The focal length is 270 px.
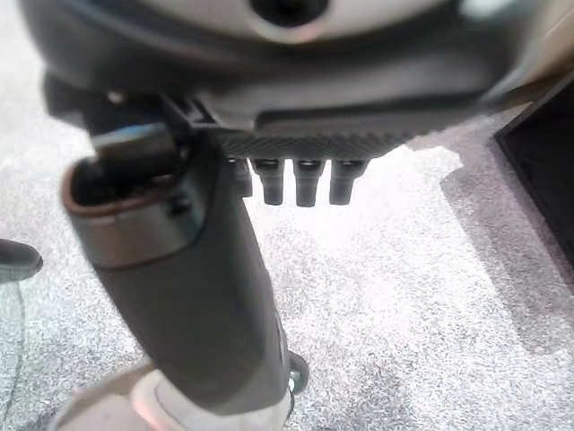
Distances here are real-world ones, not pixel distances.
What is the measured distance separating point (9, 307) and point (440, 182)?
0.798 metres

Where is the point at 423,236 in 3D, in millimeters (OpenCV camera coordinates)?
(244, 21, 481)

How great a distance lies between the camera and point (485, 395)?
41.7 centimetres

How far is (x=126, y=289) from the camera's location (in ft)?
0.193

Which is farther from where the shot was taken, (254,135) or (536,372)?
(536,372)

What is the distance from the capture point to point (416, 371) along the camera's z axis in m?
0.428

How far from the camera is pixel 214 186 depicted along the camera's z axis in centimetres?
6.1

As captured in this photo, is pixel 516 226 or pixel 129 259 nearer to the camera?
pixel 129 259

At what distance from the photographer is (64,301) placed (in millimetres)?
453

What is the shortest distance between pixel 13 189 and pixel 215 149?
676 millimetres

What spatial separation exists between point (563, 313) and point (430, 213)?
0.887ft

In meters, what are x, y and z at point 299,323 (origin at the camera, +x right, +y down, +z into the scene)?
(0.020, 0.165, 0.447)

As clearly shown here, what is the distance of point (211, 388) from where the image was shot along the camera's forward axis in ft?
0.264

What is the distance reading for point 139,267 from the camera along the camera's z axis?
5.6 cm

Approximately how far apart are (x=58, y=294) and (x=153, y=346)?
0.533m

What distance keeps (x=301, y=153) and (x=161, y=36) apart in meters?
0.046

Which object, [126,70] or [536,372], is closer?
[126,70]

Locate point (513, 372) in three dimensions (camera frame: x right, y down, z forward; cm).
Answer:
(36.0, 23.5, 42.5)

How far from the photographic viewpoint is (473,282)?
1.513ft

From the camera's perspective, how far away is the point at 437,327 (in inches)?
17.47

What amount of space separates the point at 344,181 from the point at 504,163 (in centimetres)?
56.1
